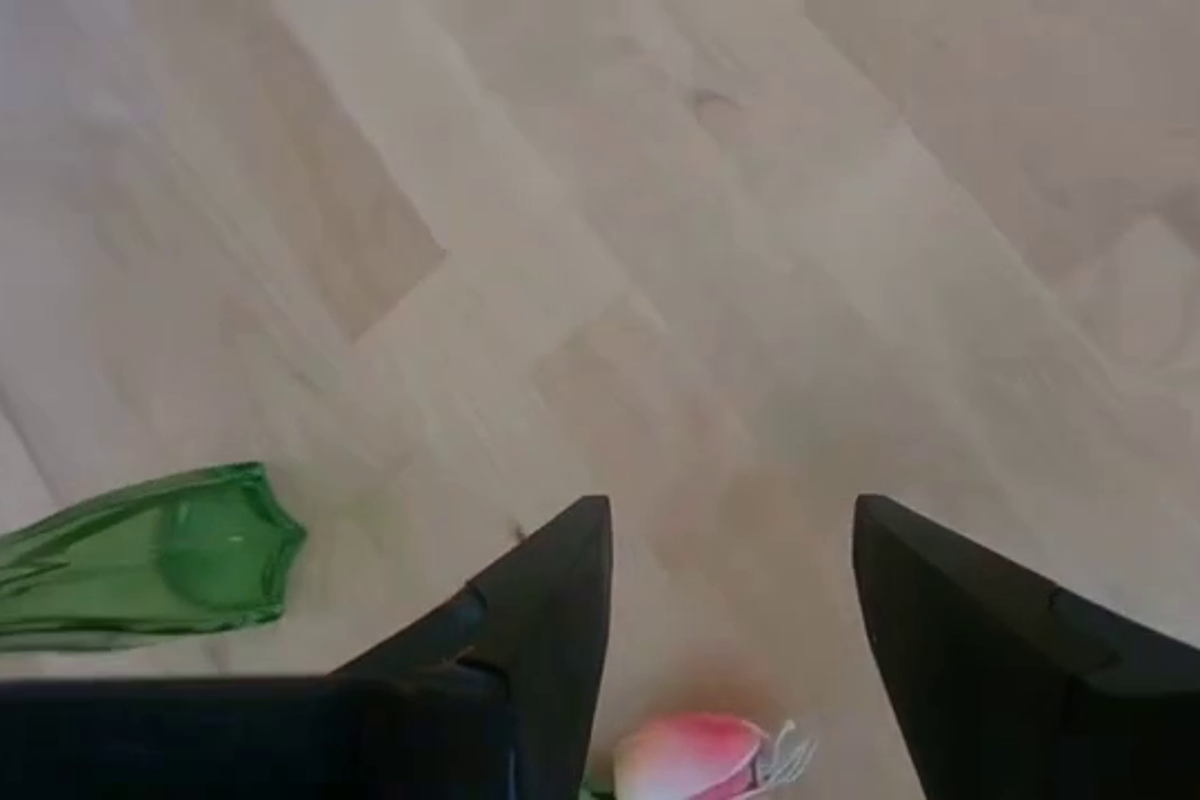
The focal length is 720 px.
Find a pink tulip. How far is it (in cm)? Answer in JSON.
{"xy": [696, 754], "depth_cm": 19.8}
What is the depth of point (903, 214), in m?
0.220
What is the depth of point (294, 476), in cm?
26.2
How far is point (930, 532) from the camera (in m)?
0.095
